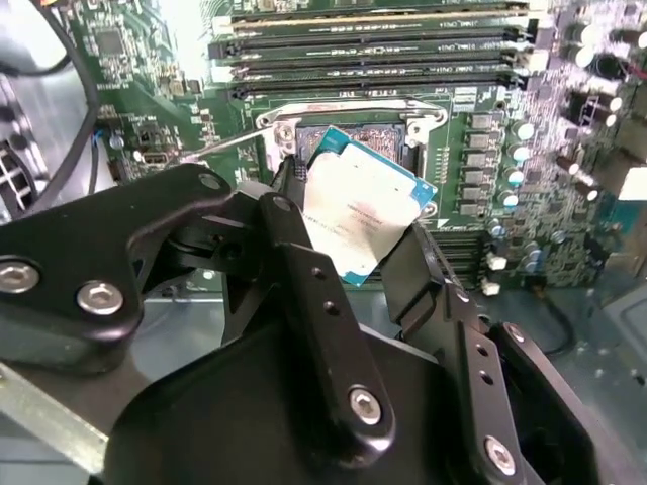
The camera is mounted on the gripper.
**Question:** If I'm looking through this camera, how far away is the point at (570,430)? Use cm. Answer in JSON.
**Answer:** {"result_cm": 8.9}

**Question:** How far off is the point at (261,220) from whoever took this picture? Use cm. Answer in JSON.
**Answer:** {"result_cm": 10.7}

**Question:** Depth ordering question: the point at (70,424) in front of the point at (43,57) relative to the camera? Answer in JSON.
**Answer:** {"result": true}

